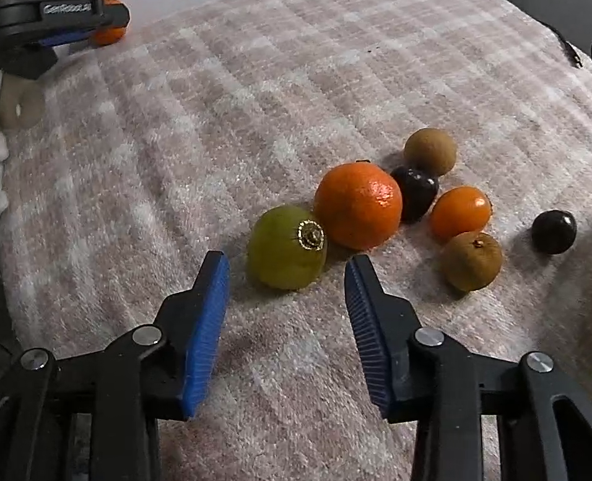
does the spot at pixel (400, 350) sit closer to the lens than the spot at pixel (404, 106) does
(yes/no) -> Yes
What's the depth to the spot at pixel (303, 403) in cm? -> 13.7 cm
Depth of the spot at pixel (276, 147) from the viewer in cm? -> 19.5 cm
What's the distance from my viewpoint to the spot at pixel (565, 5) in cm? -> 38.7 cm
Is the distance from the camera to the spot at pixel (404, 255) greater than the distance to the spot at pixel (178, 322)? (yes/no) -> Yes
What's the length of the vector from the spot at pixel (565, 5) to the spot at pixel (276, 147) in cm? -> 54.7 cm
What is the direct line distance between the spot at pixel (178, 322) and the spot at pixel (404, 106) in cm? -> 18.1 cm
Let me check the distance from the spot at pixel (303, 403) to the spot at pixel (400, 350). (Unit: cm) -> 7.0 cm
